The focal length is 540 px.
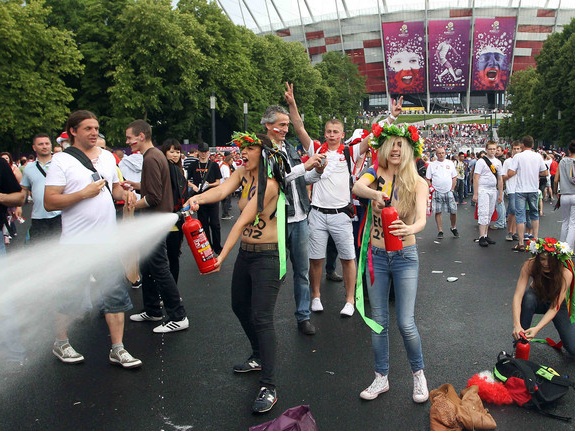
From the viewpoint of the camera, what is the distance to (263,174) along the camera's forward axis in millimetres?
4170

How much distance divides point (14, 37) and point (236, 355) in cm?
2813

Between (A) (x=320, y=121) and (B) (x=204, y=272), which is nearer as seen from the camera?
(B) (x=204, y=272)

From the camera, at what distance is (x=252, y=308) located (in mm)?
4124

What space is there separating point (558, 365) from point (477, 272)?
3.76 meters

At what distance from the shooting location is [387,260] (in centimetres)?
402

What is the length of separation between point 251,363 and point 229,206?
1320 cm

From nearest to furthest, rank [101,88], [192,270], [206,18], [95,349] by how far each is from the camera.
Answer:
[95,349]
[192,270]
[101,88]
[206,18]

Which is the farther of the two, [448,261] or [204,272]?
[448,261]

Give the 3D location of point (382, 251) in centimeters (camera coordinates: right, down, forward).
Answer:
(71, 27, 404)

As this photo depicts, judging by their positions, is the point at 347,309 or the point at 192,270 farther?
the point at 192,270

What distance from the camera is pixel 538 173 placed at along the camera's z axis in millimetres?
9824

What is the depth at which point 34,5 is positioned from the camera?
29.0 meters

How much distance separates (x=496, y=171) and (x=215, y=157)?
15.1 m

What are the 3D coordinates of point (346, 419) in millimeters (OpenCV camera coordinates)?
(414, 1432, 3777)

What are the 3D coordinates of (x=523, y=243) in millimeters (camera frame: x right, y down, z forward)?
(4391, 521, 9975)

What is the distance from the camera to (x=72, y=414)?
3936 millimetres

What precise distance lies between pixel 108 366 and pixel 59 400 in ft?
2.21

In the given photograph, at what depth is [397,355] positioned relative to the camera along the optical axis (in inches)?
194

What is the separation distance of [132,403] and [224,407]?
2.33 ft

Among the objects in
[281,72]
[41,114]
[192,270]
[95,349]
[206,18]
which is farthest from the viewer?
[281,72]

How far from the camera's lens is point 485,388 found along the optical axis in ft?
13.2

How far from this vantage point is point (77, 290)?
15.9ft
